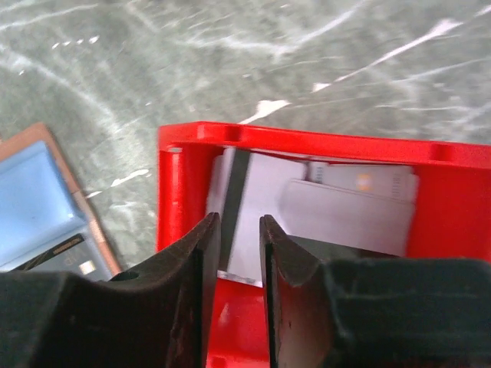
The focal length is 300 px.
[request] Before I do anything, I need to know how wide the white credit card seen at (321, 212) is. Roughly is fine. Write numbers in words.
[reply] Four centimetres
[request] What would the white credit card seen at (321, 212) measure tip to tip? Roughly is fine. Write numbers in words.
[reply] Nine centimetres
